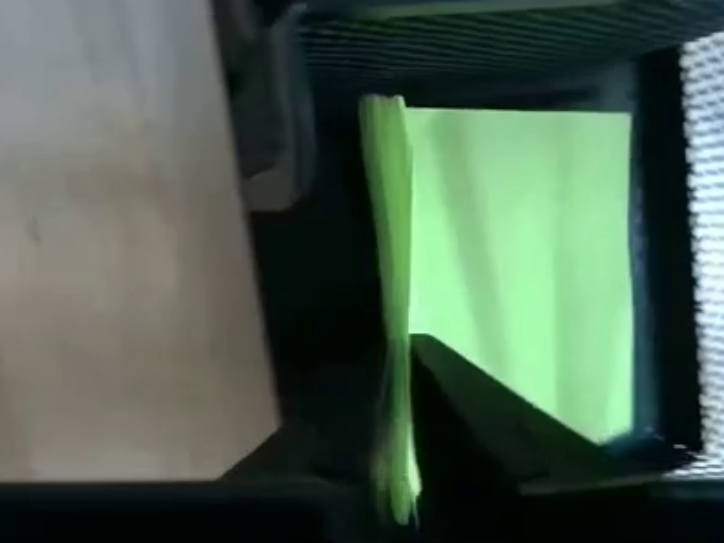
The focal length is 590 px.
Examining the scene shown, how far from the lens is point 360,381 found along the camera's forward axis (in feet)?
0.27

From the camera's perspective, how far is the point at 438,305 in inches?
5.03

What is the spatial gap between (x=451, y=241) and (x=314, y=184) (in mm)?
32

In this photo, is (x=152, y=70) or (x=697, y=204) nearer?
(x=152, y=70)

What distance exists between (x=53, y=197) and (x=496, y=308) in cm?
9.2

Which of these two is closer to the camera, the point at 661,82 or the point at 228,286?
the point at 228,286

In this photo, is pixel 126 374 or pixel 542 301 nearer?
pixel 126 374

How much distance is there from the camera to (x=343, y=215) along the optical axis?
120 millimetres

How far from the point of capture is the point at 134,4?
103mm

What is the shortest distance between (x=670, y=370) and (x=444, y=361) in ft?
0.29

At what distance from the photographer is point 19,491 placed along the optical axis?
3.5 cm

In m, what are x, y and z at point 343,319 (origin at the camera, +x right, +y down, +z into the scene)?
(-0.004, 0.010, 0.122)

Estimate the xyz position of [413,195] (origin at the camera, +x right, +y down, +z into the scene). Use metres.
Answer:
(0.010, -0.016, 0.123)

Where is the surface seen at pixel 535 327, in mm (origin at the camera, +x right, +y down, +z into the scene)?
(40, 13, 138)

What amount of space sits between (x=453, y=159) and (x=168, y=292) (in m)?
0.06

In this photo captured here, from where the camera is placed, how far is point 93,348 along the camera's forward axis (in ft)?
0.35

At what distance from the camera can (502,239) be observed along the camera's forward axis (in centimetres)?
13.2

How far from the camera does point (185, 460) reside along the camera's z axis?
0.12 m

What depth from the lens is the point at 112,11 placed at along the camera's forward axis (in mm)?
102

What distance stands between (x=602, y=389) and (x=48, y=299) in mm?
125

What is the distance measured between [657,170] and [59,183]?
0.429ft
